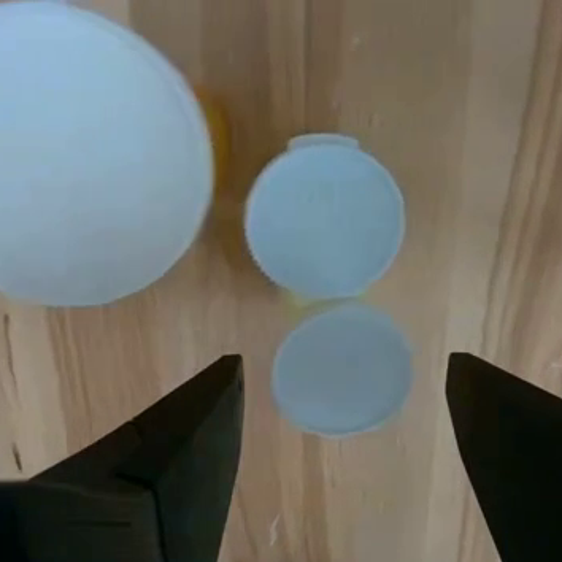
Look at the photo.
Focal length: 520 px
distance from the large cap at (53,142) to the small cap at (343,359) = 58 mm
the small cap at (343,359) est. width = 26 mm
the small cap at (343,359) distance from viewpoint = 93 mm
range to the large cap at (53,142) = 74 mm
